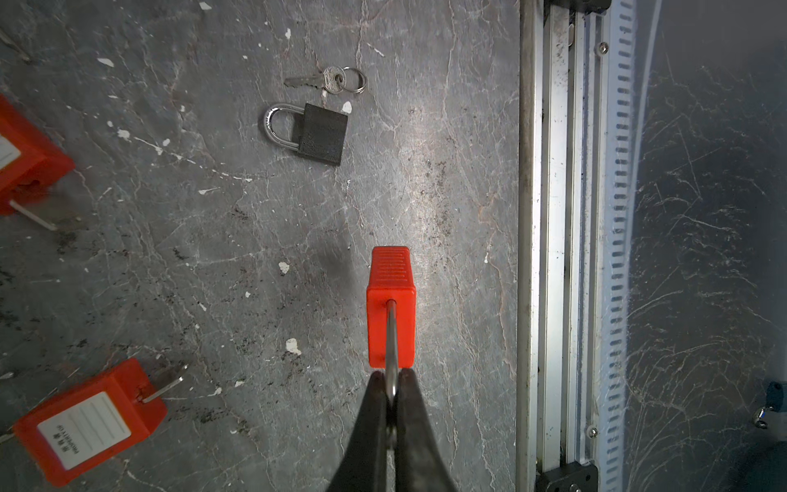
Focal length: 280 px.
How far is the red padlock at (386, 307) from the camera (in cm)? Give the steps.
Physical size ≈ 2.0 cm
Edge pixels: (366, 307), (416, 307)
Size in pixels = 416 - 366 = 50 px
Depth = focal length * physical size / size in pixels = 280 * 2.0 / 50 = 11.2 cm
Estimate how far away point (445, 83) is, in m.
0.217
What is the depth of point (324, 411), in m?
0.199
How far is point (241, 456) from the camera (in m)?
0.184
